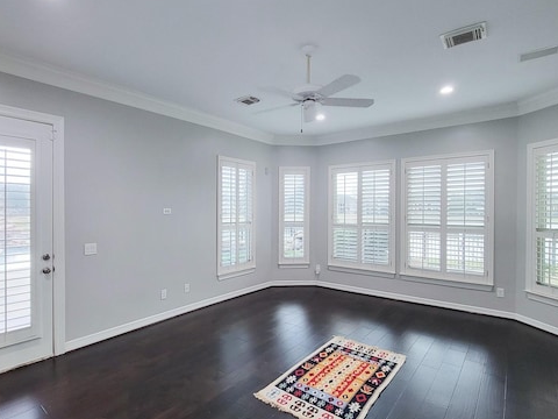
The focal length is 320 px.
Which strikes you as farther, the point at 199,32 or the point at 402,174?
the point at 402,174

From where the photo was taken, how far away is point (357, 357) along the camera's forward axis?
10.5 ft

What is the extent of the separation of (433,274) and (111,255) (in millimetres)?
4558

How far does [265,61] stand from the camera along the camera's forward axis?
3.00m

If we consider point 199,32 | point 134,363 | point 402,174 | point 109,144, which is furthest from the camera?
point 402,174

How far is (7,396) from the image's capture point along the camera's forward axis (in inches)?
94.0

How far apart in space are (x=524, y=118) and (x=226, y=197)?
13.8 feet

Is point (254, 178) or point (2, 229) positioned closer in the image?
point (2, 229)

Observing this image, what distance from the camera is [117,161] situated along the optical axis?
3610mm

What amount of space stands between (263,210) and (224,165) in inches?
47.0

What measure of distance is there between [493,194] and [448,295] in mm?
1571

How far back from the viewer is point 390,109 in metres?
4.60

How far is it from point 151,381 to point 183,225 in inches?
84.7

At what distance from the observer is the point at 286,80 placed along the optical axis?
3454 mm

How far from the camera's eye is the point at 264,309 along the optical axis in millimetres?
4686

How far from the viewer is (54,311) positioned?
9.99 feet

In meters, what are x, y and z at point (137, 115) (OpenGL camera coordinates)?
(-1.75, 1.15, -3.81)

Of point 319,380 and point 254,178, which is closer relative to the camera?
point 319,380

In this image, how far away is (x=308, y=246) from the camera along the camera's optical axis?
20.0 feet

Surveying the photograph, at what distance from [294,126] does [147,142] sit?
2462mm

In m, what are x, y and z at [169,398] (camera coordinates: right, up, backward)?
(-0.87, -1.49, -2.44)

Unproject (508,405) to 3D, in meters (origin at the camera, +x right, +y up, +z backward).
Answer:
(1.74, -1.50, -2.55)

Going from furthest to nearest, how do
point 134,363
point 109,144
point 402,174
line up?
1. point 402,174
2. point 109,144
3. point 134,363
